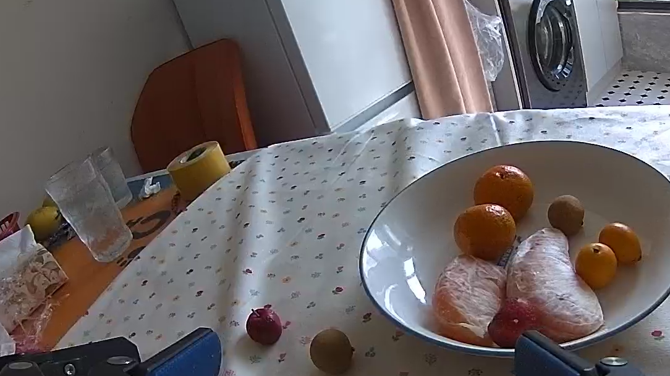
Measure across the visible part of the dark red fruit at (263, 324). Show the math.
Physical size ≈ 2.6 cm
Opposite edges: (255, 309), (273, 344)
Apparent size = √((273 − 255)² + (344 − 309)²) = 39 px
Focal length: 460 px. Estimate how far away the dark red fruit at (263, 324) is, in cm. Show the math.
Distance = focal length × physical size / apparent size = 460 × 2.6 / 39 = 30.7 cm
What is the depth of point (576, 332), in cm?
20.3
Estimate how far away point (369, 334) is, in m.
0.274
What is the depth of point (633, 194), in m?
0.265
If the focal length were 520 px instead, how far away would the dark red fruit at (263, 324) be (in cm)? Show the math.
Distance = focal length × physical size / apparent size = 520 × 2.6 / 39 = 34.7 cm
